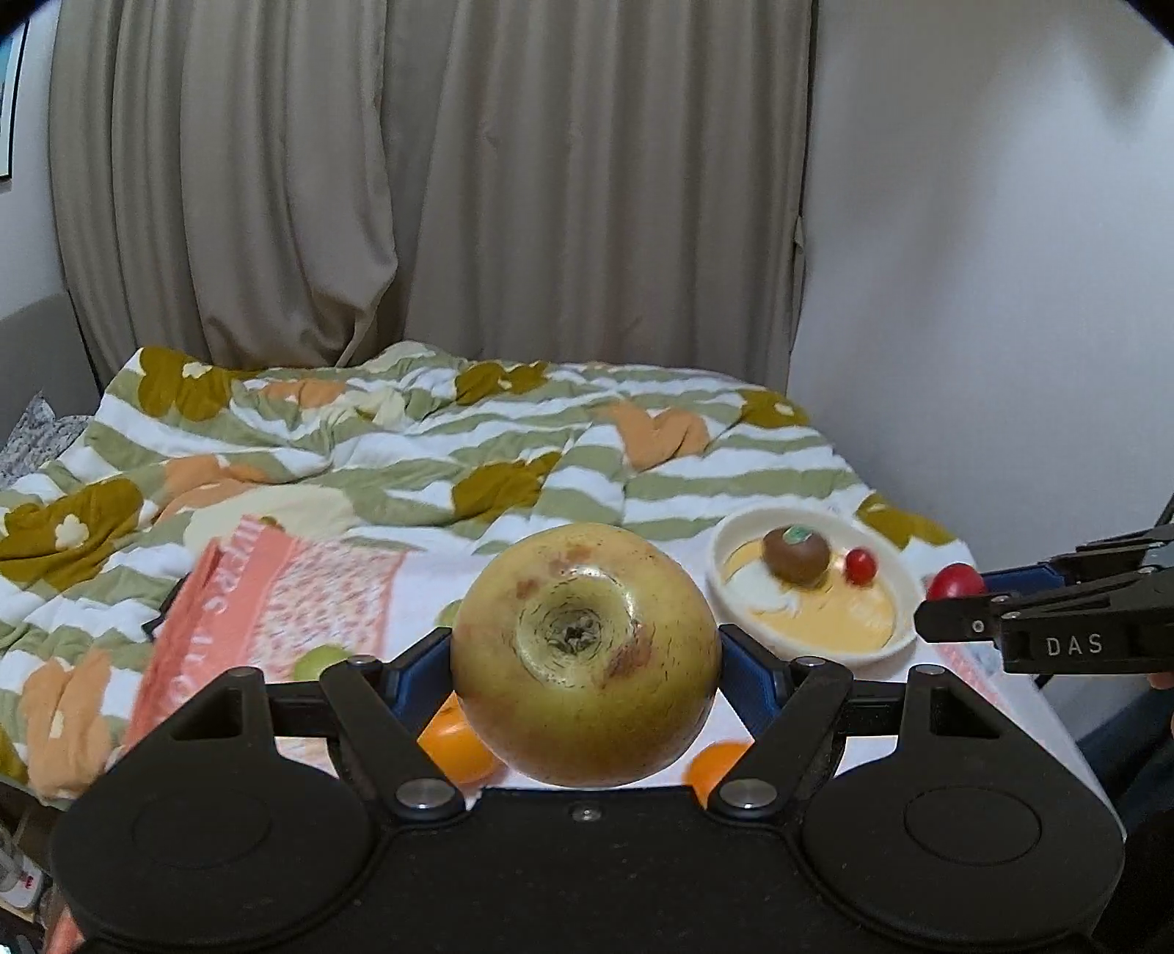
How far should the jaws open to grab the large yellow-green apple near (585, 641), in millimetres?
Answer:
64 mm.
Range to the large yellow-green apple near (585, 641), in millimetres?
Answer:
113 mm.
What's the z-distance of the cherry tomato near (955, 581) from the camera, in millimetres?
Answer:
197 mm.
